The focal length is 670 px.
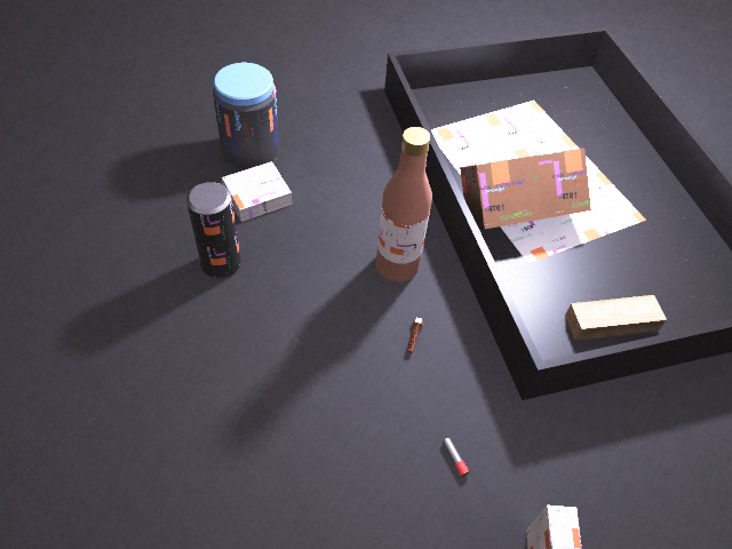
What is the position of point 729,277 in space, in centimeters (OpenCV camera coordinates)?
(50.6, 0.4, 93.7)

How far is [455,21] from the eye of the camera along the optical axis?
129.0 centimetres

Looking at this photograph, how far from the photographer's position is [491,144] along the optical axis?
107.7cm

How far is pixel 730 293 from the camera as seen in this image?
3.019 ft

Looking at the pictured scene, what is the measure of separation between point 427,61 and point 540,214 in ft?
1.179

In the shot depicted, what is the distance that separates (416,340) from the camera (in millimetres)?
851

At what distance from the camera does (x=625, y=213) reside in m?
1.001

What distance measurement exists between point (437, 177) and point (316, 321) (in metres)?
0.280

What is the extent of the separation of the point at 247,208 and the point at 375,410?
34.3 centimetres

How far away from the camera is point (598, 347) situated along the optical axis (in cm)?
85.6

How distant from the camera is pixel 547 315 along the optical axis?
34.71 inches

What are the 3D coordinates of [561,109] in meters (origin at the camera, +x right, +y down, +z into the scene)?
(0.332, -0.281, 1.141)

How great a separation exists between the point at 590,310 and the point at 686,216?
27.6cm

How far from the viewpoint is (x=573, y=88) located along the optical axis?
1.177 m

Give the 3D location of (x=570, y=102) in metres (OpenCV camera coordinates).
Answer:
(0.351, -0.296, 1.153)

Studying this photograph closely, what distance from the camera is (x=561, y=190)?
3.033 ft

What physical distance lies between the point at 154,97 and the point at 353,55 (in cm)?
35.8
